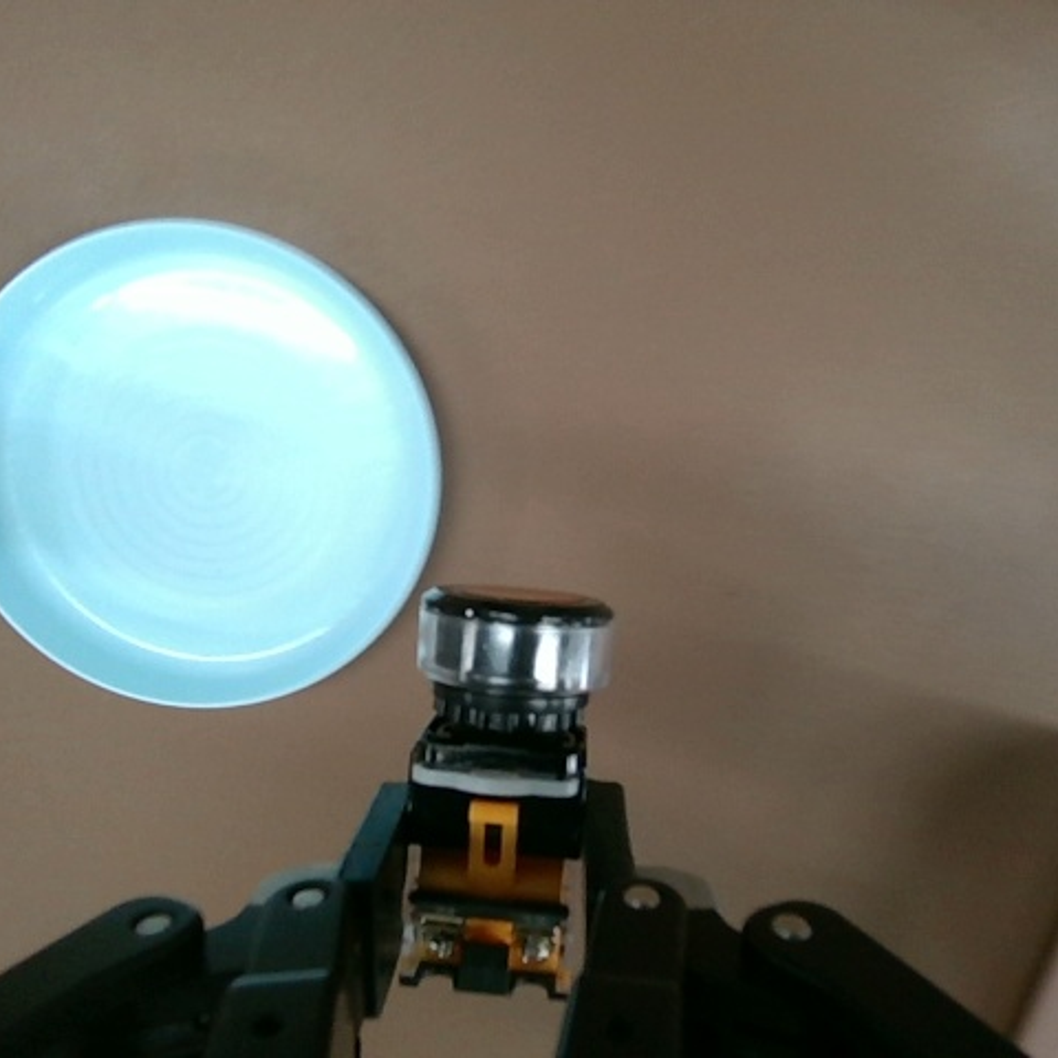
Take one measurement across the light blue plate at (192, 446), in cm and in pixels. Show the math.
Real span ≈ 18.6 cm
Edge pixels: (189, 221), (189, 704)
Span in the image = 704 − 221 = 483 px
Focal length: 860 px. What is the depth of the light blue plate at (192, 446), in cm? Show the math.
Depth = focal length × real span ÷ span in the image = 860 × 18.6 ÷ 483 = 33.1 cm
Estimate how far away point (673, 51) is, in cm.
32.3
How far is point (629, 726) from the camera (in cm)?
37.3
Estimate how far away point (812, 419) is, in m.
0.353
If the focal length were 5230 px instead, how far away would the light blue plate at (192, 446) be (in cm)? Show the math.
Depth = focal length × real span ÷ span in the image = 5230 × 18.6 ÷ 483 = 201.4 cm
